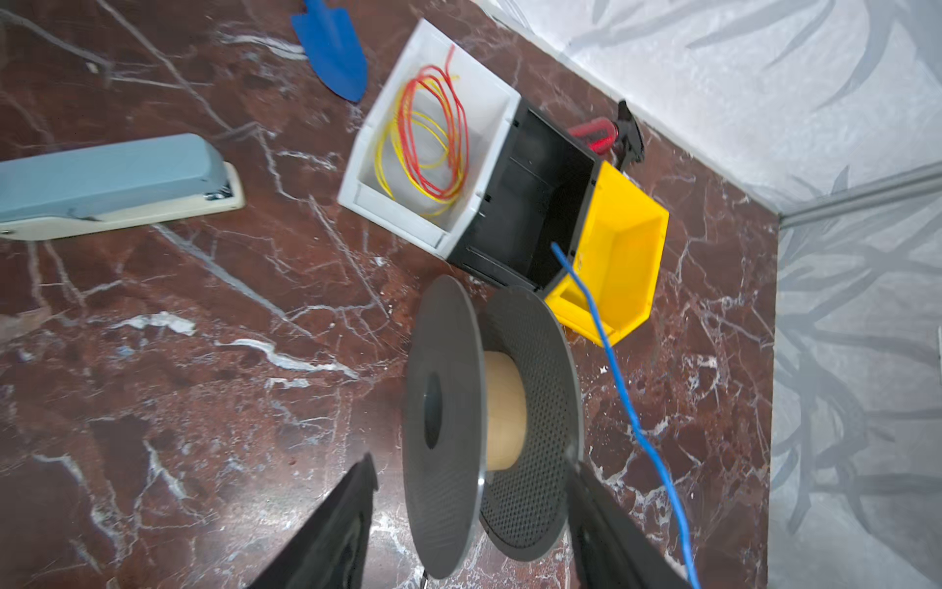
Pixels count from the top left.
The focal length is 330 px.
Q1. How do I get my jaws over to the white bin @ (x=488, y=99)? Need all three directions. Roughly is fine.
A1. Right 1 inch / up 4 inches / forward 14 inches.

Q2. From where this photo was taken, how far away is the cardboard core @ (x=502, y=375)? Roughly is fine.
A2. 10 inches.

Q3. Would moving the gripper 10 inches in its pointing direction leave it still before the pale-blue stapler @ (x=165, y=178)?
A3. No.

Q4. How far should the hand move laterally to line up with the cardboard core? Roughly is fine.
A4. Right 1 inch.

Q5. For alignment with the pale-blue stapler, how much vertical motion in the tool frame does the gripper need? Roughly is fine.
A5. Up 2 inches.

Q6. State the lateral offset of the pale-blue stapler with respect to the gripper tips. Roughly is fine.
A6. Left 9 inches.

